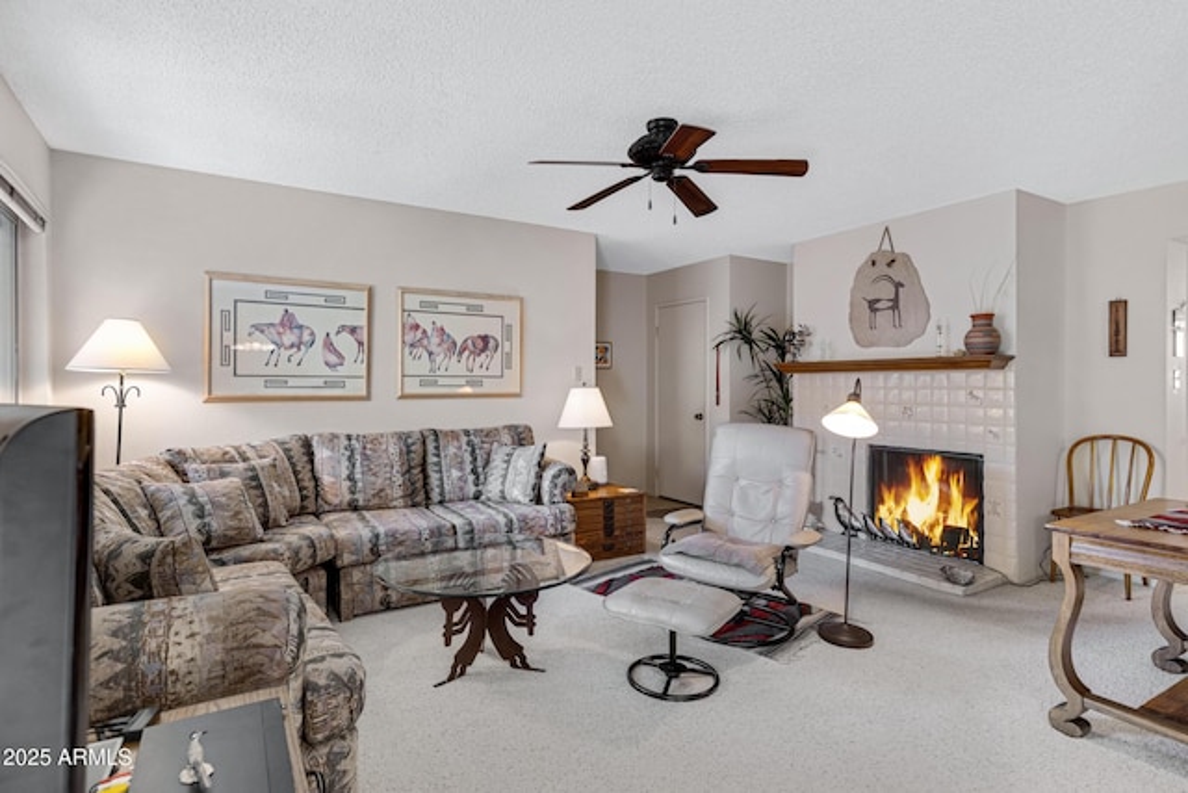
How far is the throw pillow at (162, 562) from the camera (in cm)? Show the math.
Edges: (95, 569), (206, 555)
Actual size ≈ 30.9 cm
Apparent size = √((206 - 95)² + (569 - 555)²) = 112 px
Focal length ≈ 630 px
Distance = focal length · actual size / apparent size = 630 · 30.9 / 112 = 173.8 cm
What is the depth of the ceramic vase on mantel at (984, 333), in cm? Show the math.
Edges: (982, 312), (982, 355)
Actual size ≈ 27.5 cm
Apparent size = 355 - 312 = 43 px
Distance = focal length · actual size / apparent size = 630 · 27.5 / 43 = 402.9 cm
